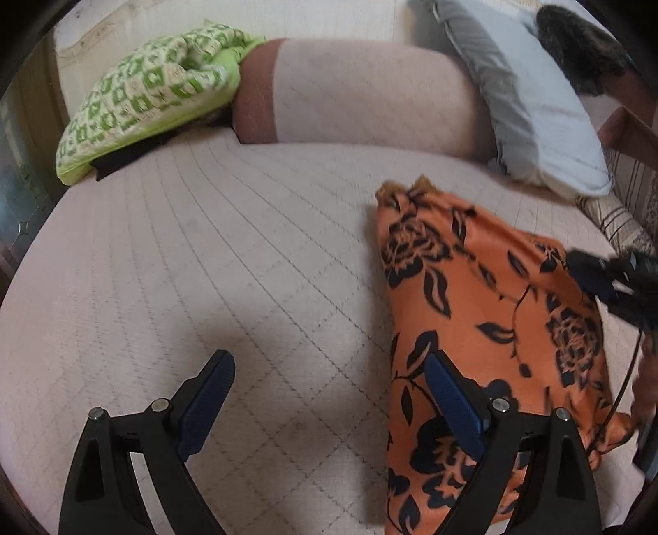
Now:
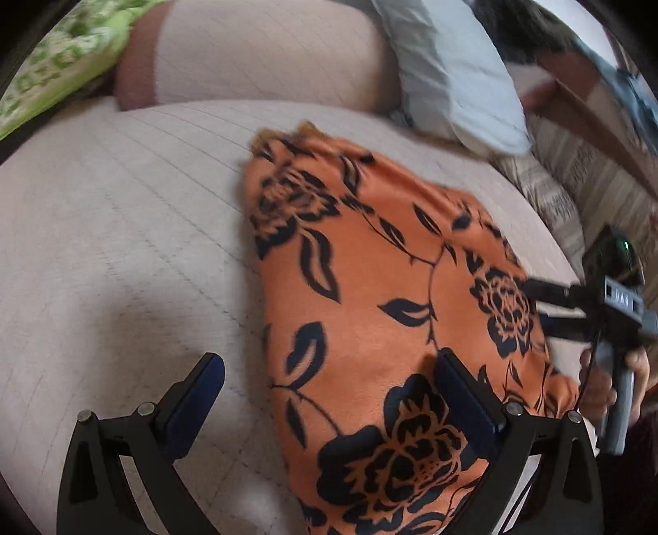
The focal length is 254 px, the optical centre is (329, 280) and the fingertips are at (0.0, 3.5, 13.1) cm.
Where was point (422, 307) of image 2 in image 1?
[508, 331]
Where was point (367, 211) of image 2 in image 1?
[470, 257]
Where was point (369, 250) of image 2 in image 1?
[471, 286]
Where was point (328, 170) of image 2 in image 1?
[441, 221]
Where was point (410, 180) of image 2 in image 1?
[505, 230]
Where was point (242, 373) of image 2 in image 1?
[366, 374]
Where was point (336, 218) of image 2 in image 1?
[449, 260]
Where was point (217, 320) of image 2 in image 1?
[349, 332]
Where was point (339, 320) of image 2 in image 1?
[449, 331]
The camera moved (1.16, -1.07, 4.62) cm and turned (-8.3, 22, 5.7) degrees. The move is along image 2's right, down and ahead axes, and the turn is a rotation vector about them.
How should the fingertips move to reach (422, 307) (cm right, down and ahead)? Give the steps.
Match in image 1: (508, 331)
Lens distortion: too large to triangulate
Depth ~ 12.9 cm
Right of the camera ~ 5.0 cm
Down from the camera ~ 1.5 cm
From the fingertips = (right, down, depth) - fingertips = (5.0, 1.5, 12.9) - (0.0, 3.5, 13.1) = (5.0, -2.0, -0.2) cm
If I closed now, would that point be between the fingertips? no
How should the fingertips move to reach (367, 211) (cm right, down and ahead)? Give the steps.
Match in image 1: (470, 257)
Lens distortion: too large to triangulate
Depth ~ 16.1 cm
Right of the camera ~ 2.5 cm
Down from the camera ~ -4.5 cm
From the fingertips = (right, down, depth) - fingertips = (2.5, -4.5, 16.1) - (0.0, 3.5, 13.1) = (2.5, -8.0, 3.0) cm
If I closed now, would that point be between the fingertips? no
